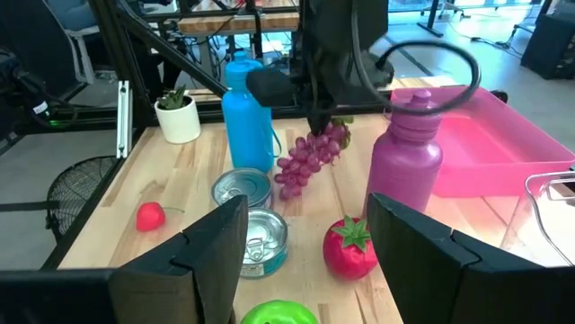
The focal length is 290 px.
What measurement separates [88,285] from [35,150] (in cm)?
276.5

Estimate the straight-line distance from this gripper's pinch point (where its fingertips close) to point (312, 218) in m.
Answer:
0.314

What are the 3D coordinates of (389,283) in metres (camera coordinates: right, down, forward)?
(0.034, 0.040, 0.094)

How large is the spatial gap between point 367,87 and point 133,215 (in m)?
0.372

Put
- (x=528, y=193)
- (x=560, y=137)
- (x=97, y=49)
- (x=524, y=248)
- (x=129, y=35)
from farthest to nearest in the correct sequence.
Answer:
1. (x=97, y=49)
2. (x=560, y=137)
3. (x=129, y=35)
4. (x=524, y=248)
5. (x=528, y=193)

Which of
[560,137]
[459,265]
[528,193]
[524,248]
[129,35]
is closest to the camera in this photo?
[459,265]

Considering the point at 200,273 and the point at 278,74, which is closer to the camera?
the point at 200,273

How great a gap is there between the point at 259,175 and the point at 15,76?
53.1 centimetres

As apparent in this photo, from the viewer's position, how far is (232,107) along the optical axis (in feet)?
1.370

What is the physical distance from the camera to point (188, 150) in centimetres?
56.0

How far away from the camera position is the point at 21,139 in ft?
7.416

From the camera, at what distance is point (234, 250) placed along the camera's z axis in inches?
3.33

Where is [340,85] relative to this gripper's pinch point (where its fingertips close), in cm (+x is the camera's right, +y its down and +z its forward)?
(4.5, -9.5, 19.1)

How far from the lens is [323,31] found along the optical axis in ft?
0.810

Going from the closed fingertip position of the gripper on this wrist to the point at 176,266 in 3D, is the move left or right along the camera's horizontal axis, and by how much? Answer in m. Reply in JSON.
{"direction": "left", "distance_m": 0.032}

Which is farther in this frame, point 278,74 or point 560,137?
point 560,137

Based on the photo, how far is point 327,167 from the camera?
50.4 centimetres

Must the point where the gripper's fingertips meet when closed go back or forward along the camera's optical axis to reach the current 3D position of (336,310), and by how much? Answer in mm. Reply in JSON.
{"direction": "forward", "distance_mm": 201}

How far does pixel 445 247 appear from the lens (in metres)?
0.066

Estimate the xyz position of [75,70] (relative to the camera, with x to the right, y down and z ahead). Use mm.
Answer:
(-1678, -711, 2311)

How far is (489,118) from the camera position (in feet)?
1.854

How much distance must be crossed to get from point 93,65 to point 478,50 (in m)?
4.129

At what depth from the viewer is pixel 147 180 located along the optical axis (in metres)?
0.495

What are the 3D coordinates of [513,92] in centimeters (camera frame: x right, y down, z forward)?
(204.7, -60.6, 259.9)

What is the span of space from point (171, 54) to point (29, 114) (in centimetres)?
34.8

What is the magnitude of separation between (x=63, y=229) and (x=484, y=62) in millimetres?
3956

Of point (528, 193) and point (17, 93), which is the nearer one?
point (528, 193)
